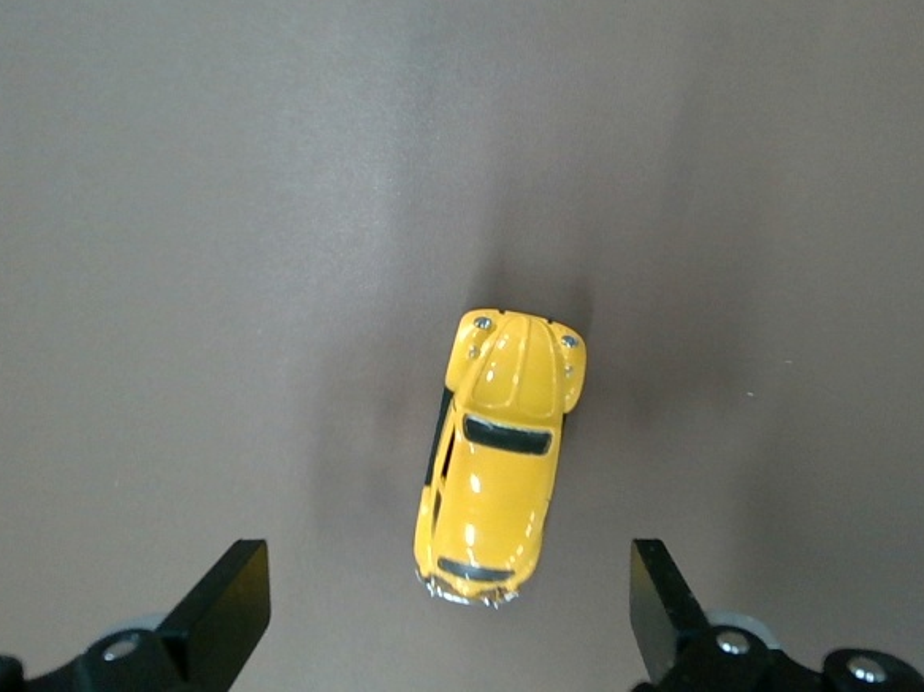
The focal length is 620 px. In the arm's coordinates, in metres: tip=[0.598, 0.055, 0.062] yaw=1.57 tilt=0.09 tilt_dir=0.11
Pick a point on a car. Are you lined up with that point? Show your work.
Car: at (498, 458)
Where the gripper would land: (457, 489)
Offset right in the image ≈ 0.013 m
Offset up in the image ≈ 0.010 m
Image right, in the arm's axes = (cos(yaw), sin(yaw)) = (cos(1.57), sin(1.57)) = (0.001, 1.000)
Image up, in the arm's axes = (-sin(yaw), cos(yaw)) = (-1.000, 0.001)
Move = offset right × image right + offset up × image up = 0.013 × (0.001, 1.000) + 0.010 × (-1.000, 0.001) = (-0.010, 0.013) m
Target = tip + move = (0.598, 0.055) + (-0.010, 0.013) = (0.588, 0.068) m
Length of the move = √((-0.010)² + 0.013²) = 0.016 m
Lined up (within 0.02 m)? 0.016 < 0.02, so yes
